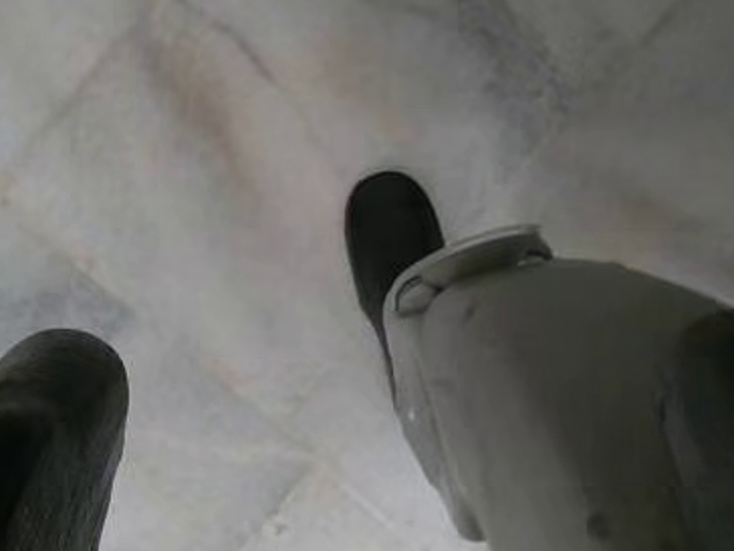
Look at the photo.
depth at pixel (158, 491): 57.6 centimeters
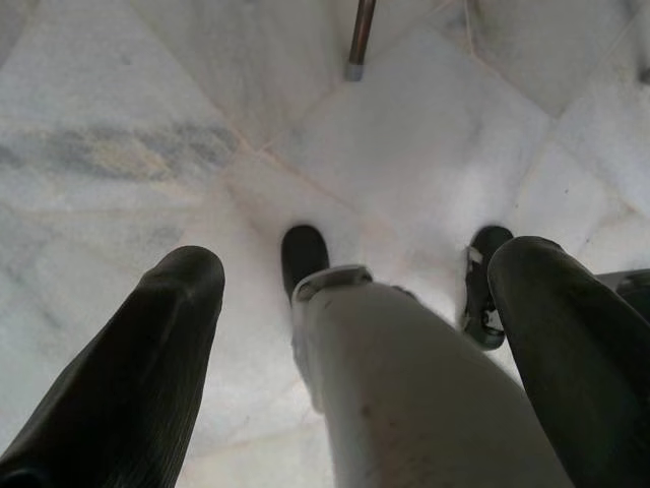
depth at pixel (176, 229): 54.7 centimeters
